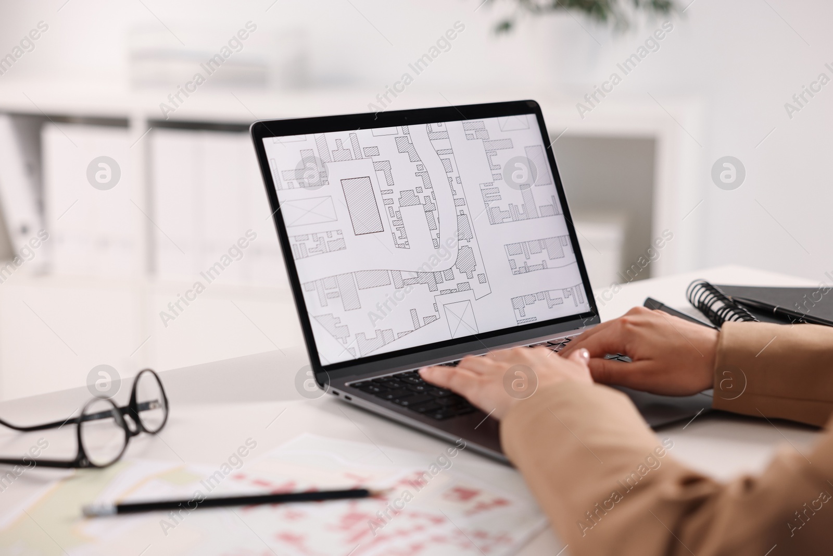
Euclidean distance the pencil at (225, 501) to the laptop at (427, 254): 325 mm.
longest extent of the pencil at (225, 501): 193 mm.
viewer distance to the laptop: 982 mm.
